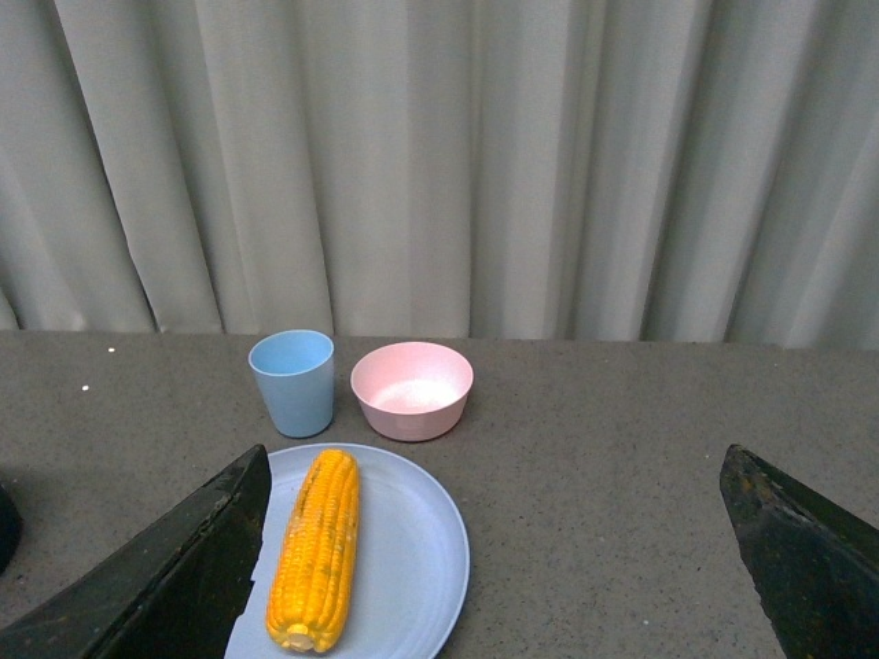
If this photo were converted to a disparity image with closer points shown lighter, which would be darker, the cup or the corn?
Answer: the cup
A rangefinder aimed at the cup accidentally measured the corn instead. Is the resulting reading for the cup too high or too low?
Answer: too low
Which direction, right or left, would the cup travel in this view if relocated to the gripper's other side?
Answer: right
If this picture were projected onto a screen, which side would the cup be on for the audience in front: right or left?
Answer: left
